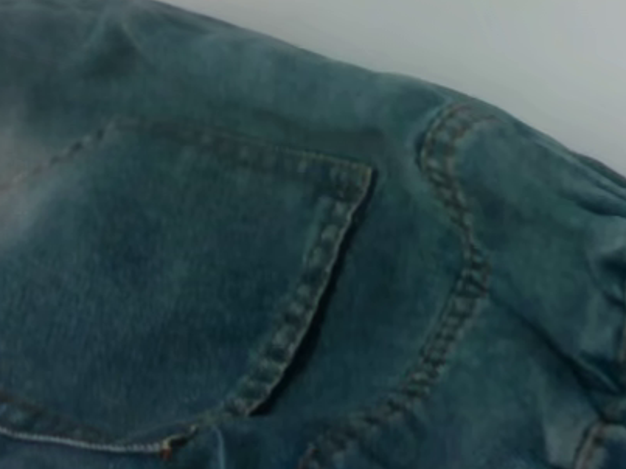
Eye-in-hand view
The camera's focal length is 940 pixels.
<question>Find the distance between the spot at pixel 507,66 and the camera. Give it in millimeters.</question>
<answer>Close to 308 millimeters.</answer>
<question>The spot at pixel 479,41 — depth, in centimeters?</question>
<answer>Roughly 31.7 centimeters.</answer>
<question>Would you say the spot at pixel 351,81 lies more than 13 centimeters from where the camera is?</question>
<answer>Yes.</answer>
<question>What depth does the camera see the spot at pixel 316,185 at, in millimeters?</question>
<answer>288 millimeters or so.</answer>
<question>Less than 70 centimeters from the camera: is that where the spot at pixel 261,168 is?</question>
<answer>Yes.</answer>
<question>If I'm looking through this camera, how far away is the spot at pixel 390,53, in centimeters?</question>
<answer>Its depth is about 32.7 centimeters.</answer>
